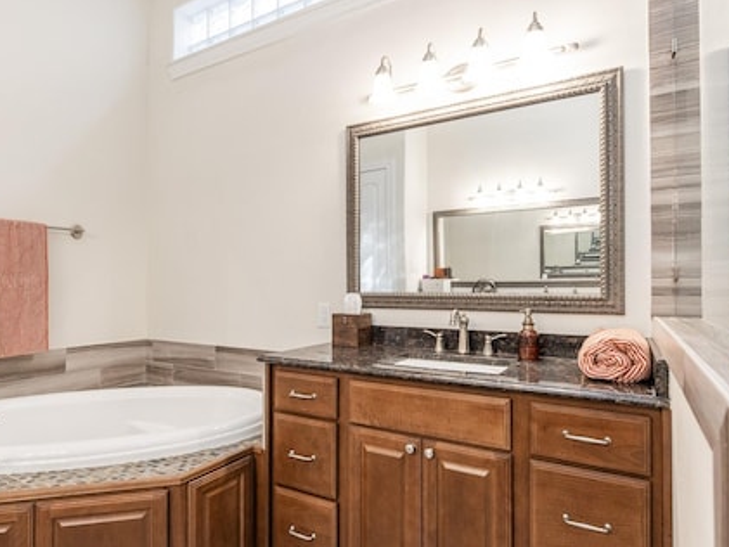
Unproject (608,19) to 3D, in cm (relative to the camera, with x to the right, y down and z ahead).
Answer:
(92, -96, 197)

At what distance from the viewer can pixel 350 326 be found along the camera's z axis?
2.33 m

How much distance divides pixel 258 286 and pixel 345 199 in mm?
731

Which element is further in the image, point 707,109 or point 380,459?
point 380,459

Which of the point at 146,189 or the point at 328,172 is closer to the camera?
the point at 328,172

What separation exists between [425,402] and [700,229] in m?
1.02

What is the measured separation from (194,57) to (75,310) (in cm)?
171

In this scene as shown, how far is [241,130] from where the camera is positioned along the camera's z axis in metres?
2.91

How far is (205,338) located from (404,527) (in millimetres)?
1778

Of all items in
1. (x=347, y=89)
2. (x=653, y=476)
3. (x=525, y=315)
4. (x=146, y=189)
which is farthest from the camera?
(x=146, y=189)

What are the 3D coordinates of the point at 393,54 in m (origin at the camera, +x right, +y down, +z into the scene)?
(0.14, -1.06, 2.44)

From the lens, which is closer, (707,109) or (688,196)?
(707,109)

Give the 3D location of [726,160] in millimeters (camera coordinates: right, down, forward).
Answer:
(839, -263, 1210)

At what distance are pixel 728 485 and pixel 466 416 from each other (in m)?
1.19

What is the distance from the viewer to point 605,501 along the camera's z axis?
1433mm

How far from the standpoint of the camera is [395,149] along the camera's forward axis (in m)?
2.42

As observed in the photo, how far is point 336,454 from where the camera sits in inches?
74.2

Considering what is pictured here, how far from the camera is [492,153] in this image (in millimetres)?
2193

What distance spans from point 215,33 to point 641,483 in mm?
3231

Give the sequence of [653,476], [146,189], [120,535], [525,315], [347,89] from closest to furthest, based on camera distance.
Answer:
1. [653,476]
2. [120,535]
3. [525,315]
4. [347,89]
5. [146,189]

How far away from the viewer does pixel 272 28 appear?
109 inches

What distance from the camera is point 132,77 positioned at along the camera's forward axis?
3.24m

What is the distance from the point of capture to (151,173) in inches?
130
